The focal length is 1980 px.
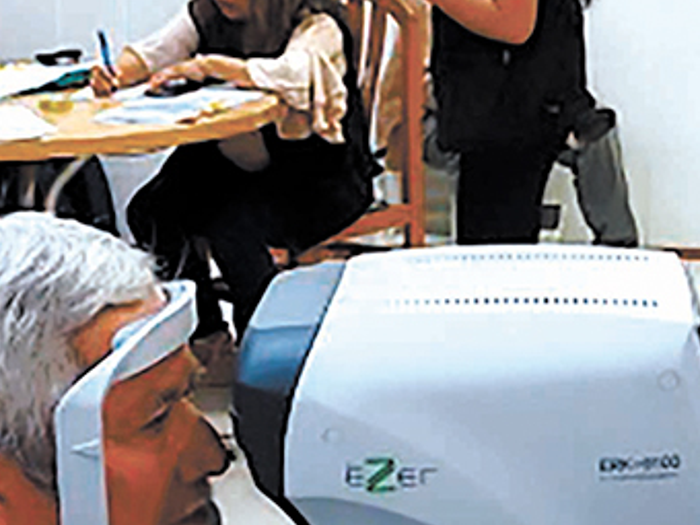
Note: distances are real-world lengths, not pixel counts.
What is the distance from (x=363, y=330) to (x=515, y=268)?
12cm

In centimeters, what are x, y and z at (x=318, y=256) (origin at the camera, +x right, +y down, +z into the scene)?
(-7, -1, 482)

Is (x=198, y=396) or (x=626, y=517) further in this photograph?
(x=198, y=396)

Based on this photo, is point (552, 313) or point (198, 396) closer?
point (552, 313)

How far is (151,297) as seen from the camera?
4.50ft

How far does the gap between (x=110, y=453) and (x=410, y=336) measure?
208 mm

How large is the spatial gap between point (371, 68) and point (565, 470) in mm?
3805

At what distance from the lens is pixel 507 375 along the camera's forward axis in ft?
3.58

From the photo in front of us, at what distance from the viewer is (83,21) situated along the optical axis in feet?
19.6

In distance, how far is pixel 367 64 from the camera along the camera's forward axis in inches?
191

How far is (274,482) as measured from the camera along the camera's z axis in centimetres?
114

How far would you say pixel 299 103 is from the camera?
4.42 metres

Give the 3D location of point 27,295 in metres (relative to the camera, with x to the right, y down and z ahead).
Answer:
(-0.21, 0.02, 1.31)

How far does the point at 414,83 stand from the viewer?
4.67 m

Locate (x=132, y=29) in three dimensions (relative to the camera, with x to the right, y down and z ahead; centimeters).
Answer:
(-62, -67, 595)

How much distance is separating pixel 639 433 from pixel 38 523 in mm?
405

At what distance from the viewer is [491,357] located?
1.10 m

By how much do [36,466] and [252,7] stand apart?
133 inches

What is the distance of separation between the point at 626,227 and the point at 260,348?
4748 mm

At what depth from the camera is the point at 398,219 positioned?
4.88 m

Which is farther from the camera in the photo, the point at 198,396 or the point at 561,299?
the point at 198,396
